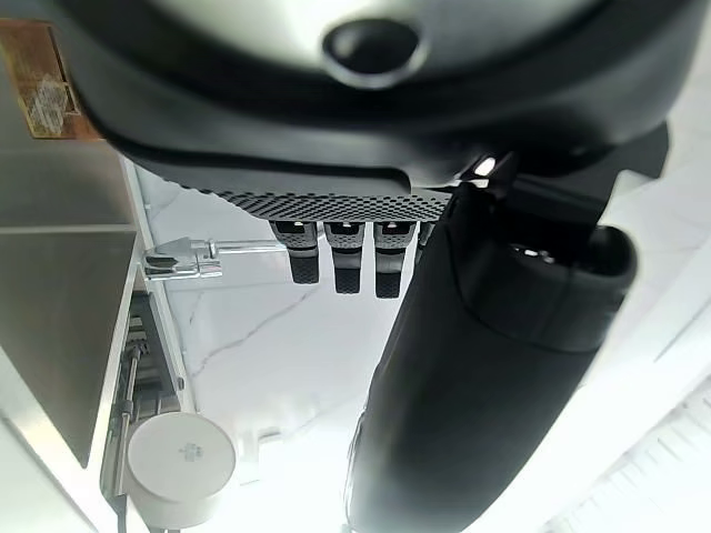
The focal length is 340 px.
Less than 15 inches from the camera: is that where the point at [97, 414] is? Yep
If you stretched a string from the point at [97, 414] straight to the point at [166, 179], how long would it be? Estimated: 9.9 inches.
At what distance from the camera does the point at [166, 179] appear? About 2.7 inches from the camera.
The point at [12, 129] nearer to the lens than the point at [412, 454]? Nope
Looking at this photo, is the point at [477, 445] farther from the camera than the point at [152, 317]? Nope
What's the depth of the point at [227, 491] in this frame? Estimated at 17.3 inches.
how far is it the point at [152, 317] to the point at [477, 445] My estimate is 21.8 inches.
what's the real distance the point at [12, 129] to the point at [412, 454] Straight line: 21.6 inches.
